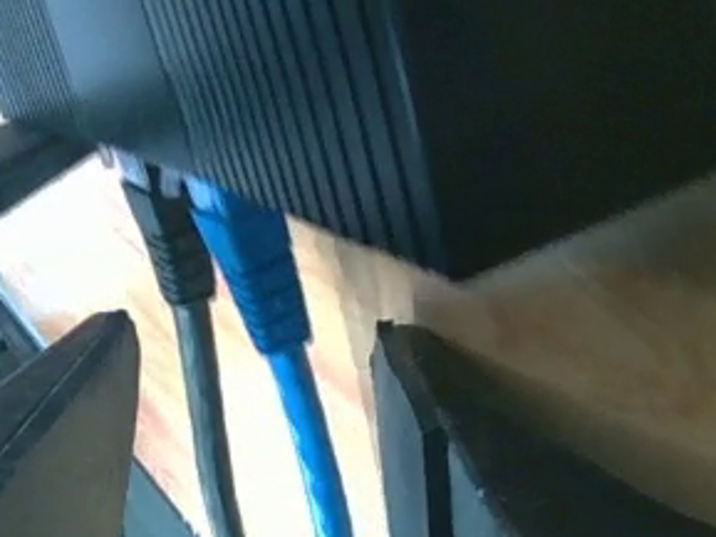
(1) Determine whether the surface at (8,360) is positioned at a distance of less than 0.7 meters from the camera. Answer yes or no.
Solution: Yes
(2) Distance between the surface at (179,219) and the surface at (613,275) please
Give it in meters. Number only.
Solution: 0.086
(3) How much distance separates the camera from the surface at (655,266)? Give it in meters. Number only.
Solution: 0.101
